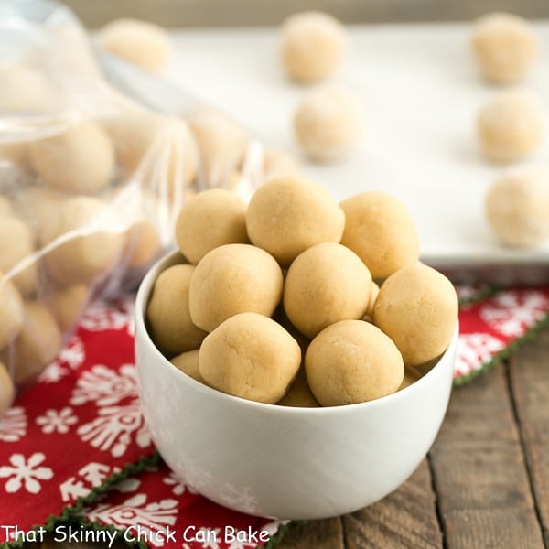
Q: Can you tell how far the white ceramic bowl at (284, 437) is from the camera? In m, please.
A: About 0.466 m.
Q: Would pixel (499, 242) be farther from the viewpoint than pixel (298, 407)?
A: Yes.
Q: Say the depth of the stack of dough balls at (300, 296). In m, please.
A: About 0.481 m.
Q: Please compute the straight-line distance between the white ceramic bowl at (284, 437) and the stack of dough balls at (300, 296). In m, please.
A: About 0.049 m.
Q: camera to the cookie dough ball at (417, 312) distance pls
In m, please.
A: About 0.479 m.
